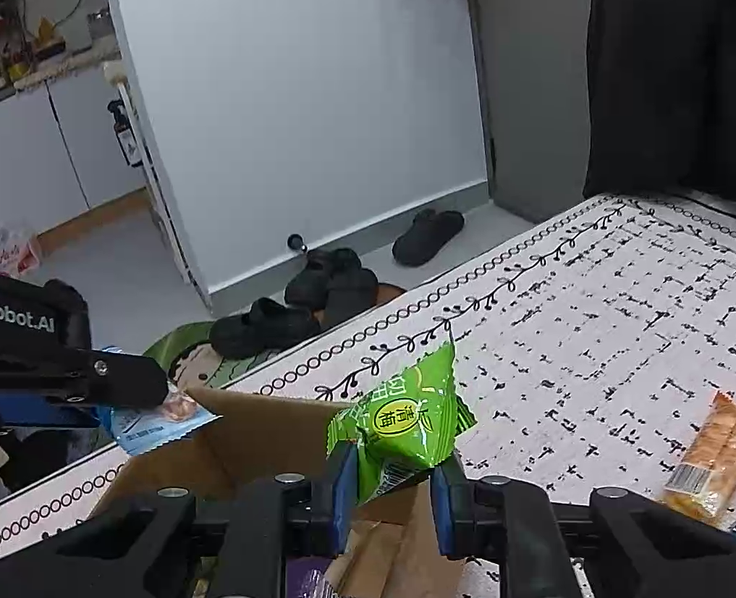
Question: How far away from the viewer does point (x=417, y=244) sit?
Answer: Somewhere near 1.48 m.

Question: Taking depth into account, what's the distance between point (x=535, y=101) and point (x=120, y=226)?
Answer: About 1.80 m.

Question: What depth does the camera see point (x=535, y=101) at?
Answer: I'd estimate 1.36 m.

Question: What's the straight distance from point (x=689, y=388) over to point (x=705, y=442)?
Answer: Approximately 0.07 m.

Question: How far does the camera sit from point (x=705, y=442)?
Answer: Its depth is about 0.26 m.

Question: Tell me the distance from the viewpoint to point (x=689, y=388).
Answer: 0.32 m.

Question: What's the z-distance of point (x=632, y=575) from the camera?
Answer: Close to 0.06 m.

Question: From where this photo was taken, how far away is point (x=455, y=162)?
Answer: Its depth is about 1.62 m.

